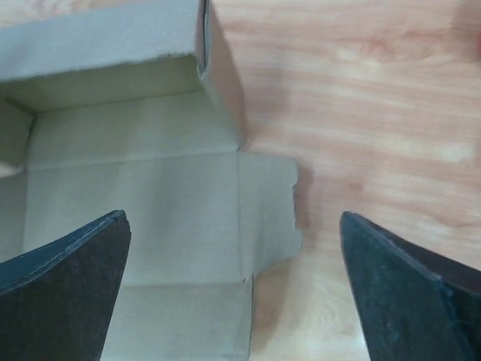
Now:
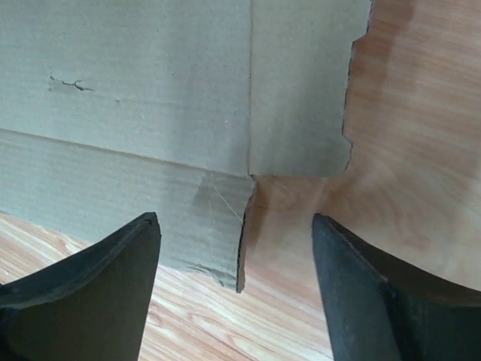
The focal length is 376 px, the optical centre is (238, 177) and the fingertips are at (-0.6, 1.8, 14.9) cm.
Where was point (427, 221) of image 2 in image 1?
[349, 314]
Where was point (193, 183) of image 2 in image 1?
[203, 296]
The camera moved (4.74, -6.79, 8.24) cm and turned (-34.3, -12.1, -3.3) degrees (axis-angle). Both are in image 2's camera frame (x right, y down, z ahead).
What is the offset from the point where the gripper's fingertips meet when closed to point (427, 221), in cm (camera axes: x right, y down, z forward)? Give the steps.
In image 1: (349, 314)
Lens distortion: small
Corrected for the turn = (349, 314) rotated by (34.3, 12.1, 3.3) degrees = (436, 91)
Parallax in y = 91 - 221 = -130 px
Pixels from centre = 91 - 177 = -86 px
Depth = (focal length * move down - pixels from centre * move ahead) / parallax = (376 * (-6.79) - (-86) * 8.24) / (-130) = (-2553.04 - (-708.64)) / (-130) = -1844.4 / (-130) = 14.2 cm
Right of the camera = (x - centre x) * depth / focal length = (427 - 238) * 14.2 / 376 = 7.1 cm
Down from the camera = (y - centre y) * depth / focal length = (221 - 177) * 14.2 / 376 = 1.7 cm
Offset = (right, down, depth) - fingertips = (7.1, 1.7, 14.2) - (-0.6, 1.8, 14.9) = (7.7, -0.1, -0.7) cm
Would closing now pinch that exact spot? no
